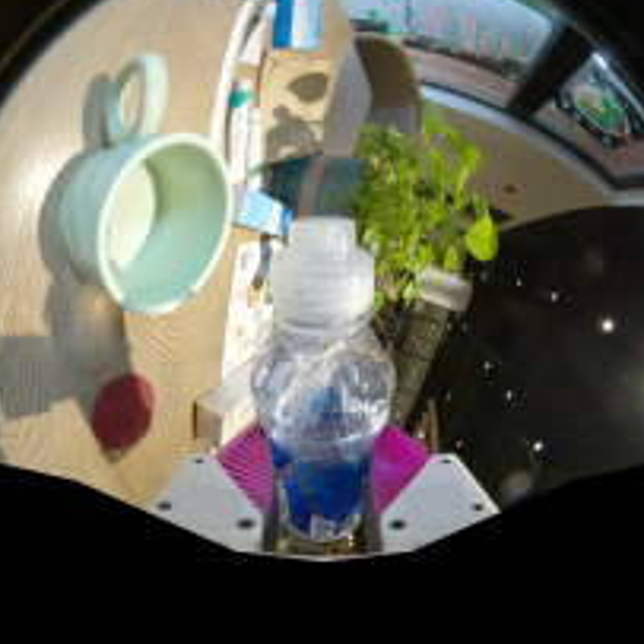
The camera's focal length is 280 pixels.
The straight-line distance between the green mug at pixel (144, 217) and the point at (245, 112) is 0.15 m.
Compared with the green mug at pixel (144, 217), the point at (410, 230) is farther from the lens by 0.15 m.
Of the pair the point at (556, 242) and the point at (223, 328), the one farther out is the point at (556, 242).
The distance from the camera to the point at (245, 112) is 0.21 m.
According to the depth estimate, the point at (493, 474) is 2.82 m from the camera.
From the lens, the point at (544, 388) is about 2.49 m away.
